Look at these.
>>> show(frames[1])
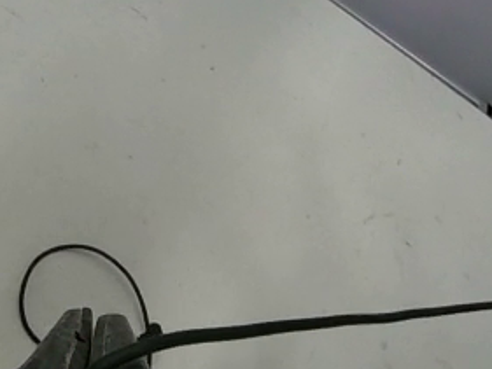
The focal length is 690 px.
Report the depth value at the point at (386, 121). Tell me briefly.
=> The point at (386, 121) sits about 62.2 cm away.
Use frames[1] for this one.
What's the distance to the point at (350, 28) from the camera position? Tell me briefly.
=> Its depth is about 68.0 cm.
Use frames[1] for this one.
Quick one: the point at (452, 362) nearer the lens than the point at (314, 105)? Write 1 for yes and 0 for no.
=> 1
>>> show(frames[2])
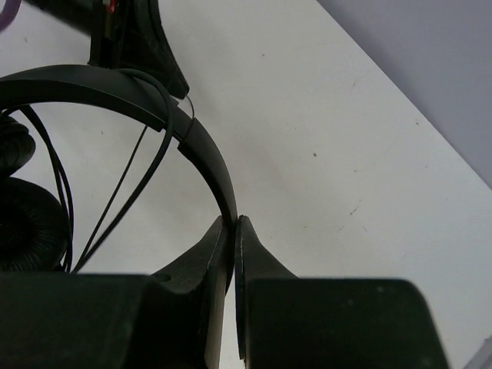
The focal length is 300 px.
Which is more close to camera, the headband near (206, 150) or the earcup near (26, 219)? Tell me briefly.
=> The headband, it seems.
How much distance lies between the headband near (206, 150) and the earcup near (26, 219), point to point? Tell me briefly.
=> They're about 12.0 cm apart.
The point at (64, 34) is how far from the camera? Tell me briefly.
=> The camera is 51.8 cm from the point at (64, 34).
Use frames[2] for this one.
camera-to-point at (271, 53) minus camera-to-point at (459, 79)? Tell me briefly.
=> I'd say 8.3 cm.
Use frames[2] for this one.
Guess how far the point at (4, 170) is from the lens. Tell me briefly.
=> It's 13.5 cm away.
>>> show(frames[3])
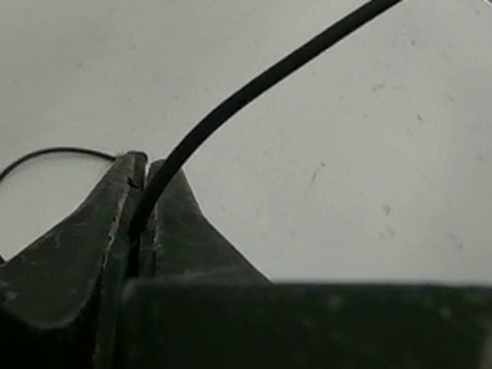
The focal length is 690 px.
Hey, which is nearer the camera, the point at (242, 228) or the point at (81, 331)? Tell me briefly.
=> The point at (81, 331) sits closer.
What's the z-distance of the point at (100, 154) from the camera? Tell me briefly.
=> Close to 33.4 cm.
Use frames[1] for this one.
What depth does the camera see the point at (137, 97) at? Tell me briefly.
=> I'd say 47.4 cm.
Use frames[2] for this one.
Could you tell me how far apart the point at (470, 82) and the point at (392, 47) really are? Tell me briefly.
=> That's roughly 14.2 cm.
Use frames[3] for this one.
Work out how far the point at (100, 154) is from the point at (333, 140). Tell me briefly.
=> They're about 16.2 cm apart.
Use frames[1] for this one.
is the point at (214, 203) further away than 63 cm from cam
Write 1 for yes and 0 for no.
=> 0
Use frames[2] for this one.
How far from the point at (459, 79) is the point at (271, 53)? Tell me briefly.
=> I get 31.1 cm.
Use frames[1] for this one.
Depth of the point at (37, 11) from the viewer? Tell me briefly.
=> 46.9 cm or so.
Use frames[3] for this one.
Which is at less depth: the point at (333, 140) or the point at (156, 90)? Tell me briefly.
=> Going with the point at (156, 90).
